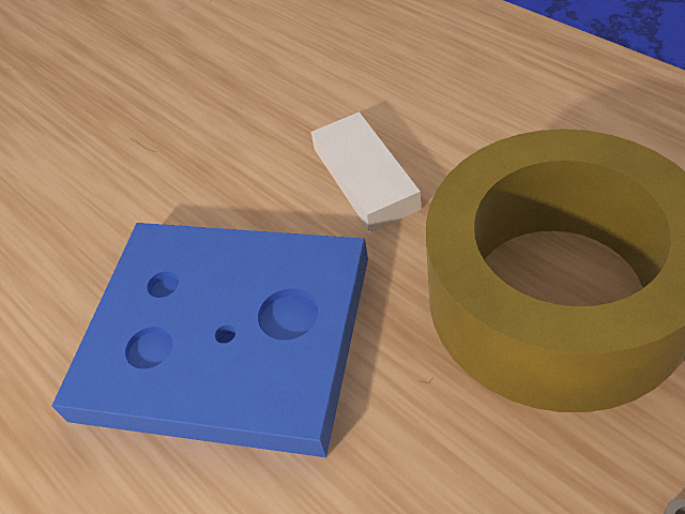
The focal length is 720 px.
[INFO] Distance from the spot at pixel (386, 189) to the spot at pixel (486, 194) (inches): 3
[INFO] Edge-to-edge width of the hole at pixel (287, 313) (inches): 1
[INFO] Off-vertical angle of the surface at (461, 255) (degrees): 90
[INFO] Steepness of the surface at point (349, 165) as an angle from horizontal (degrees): 0
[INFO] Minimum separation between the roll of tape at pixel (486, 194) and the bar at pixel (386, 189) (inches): 1
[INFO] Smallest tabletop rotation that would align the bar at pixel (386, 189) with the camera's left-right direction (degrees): 65
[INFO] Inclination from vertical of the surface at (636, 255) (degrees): 0
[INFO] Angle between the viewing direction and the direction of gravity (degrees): 38
